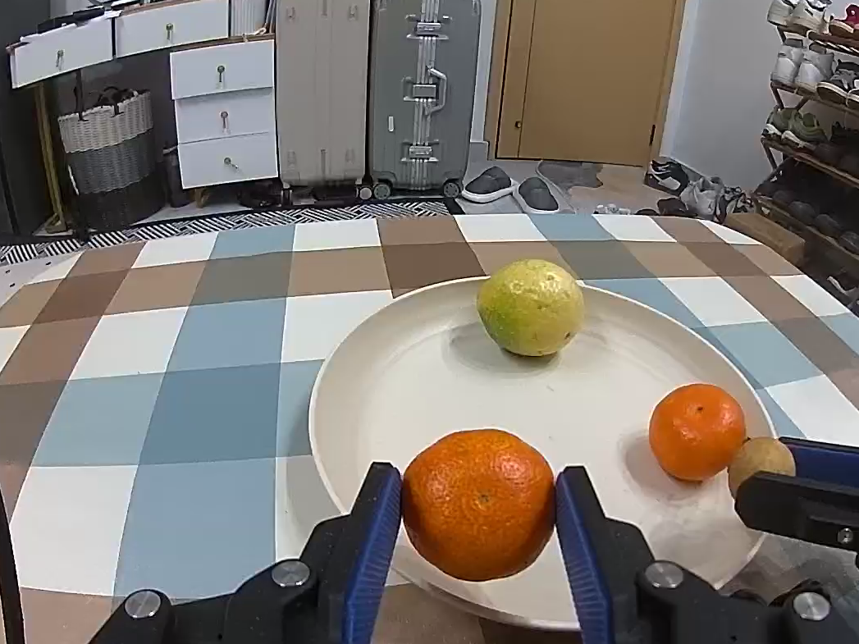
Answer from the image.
Does the left side of the frame lie nearer to the checked cloth located at x=107, y=424 than the right side does?
[a] yes
[b] no
Answer: [a]
Scanning the photo from top to bottom, which of the yellow-green fruit located at x=531, y=307 or the small orange located at x=697, y=431 would you reach last?
[a] the small orange
[b] the yellow-green fruit
Answer: [a]
Measuring each object's horizontal distance from the right edge of the image, which is closer, the small orange located at x=697, y=431 or the yellow-green fruit located at x=531, y=307?
[a] the small orange
[b] the yellow-green fruit
Answer: [a]
